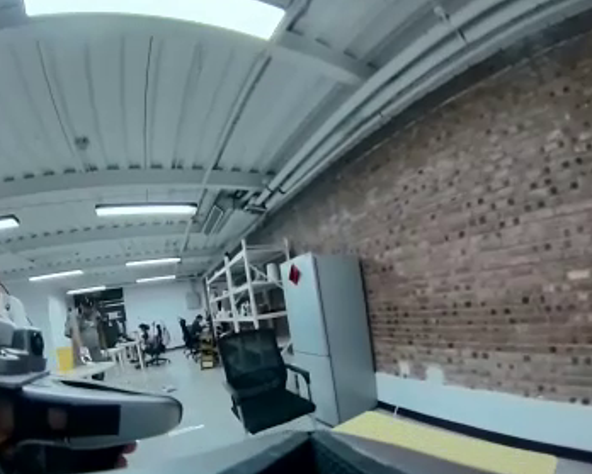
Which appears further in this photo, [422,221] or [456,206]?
[422,221]

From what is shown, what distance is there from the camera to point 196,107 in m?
2.08

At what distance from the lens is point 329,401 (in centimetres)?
174.5

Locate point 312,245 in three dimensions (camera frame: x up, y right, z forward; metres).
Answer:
(-0.092, 0.183, 2.958)

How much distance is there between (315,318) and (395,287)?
0.69 metres

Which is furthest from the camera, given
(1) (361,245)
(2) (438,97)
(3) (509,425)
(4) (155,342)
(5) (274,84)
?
(4) (155,342)

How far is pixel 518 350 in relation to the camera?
1.09 m

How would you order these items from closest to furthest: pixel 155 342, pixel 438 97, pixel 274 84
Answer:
pixel 438 97 → pixel 274 84 → pixel 155 342

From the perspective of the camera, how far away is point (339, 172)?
2568mm

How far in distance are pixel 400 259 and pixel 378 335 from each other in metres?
0.71

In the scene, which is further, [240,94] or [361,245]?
[361,245]

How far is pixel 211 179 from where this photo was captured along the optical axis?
3.00 m

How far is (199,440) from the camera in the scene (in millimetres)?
1745

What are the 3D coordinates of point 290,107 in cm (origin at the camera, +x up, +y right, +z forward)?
(116.8, -6.2, 231.4)

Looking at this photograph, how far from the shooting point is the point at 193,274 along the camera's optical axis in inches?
216.31

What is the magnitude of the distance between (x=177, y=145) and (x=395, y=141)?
6.545 ft

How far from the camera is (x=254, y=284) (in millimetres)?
3025

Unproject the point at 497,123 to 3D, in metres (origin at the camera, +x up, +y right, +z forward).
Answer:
(0.756, 1.172, 1.302)

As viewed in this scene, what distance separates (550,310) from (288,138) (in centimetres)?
265.9

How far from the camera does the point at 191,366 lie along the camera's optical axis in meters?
4.77

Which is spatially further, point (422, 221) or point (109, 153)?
point (109, 153)

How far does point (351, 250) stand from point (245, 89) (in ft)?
5.35

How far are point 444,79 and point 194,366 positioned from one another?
580.7 cm
